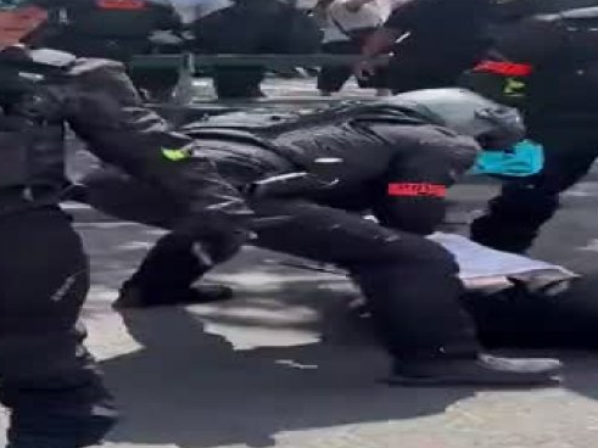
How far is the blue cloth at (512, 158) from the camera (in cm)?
689.1
